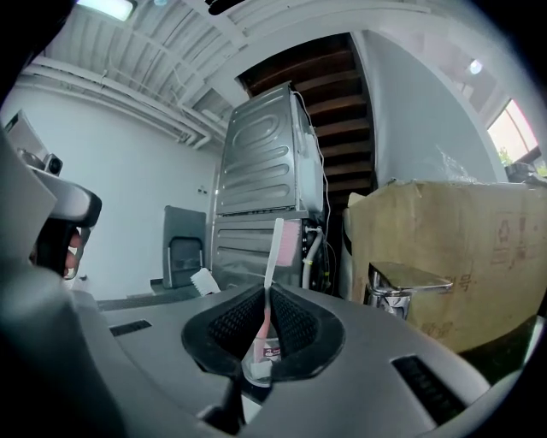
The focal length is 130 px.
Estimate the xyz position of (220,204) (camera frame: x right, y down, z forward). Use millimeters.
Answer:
(-292, -80, 679)

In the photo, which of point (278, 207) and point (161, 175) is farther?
point (161, 175)

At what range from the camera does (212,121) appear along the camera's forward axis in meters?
1.447

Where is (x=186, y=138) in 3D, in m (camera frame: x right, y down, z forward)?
(-1.402, -1.295, 1.647)

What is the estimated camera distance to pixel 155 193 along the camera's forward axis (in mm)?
1368

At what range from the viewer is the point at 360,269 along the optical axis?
0.289m

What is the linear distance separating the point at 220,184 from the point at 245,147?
253 millimetres

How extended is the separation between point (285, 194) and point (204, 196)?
2.046 meters

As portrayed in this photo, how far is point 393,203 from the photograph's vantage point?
0.489 ft

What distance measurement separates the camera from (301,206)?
0.499 metres

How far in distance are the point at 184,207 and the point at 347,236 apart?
2.152 metres

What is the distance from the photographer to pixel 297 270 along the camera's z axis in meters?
0.444

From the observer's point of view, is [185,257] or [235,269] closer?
[235,269]

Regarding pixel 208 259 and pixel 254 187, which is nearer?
pixel 254 187

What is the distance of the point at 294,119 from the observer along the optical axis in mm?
549

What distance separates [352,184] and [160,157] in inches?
112.24

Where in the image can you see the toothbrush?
(272, 257)

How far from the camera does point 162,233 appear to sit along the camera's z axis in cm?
141.9
